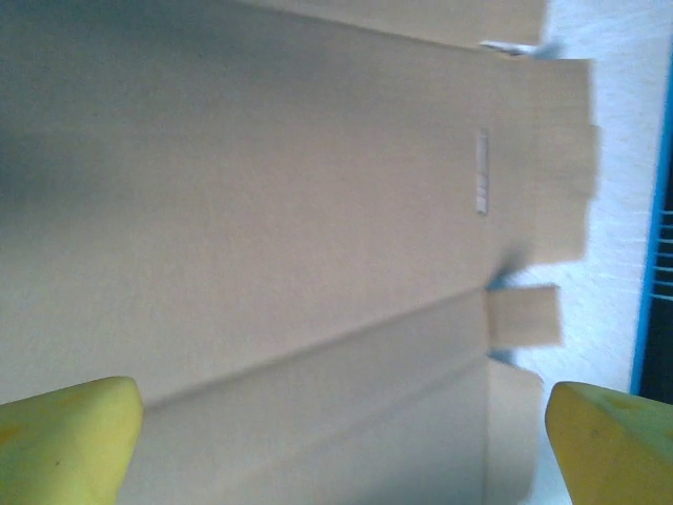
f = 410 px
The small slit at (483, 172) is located 0.226 m from the end effector's fingertips.
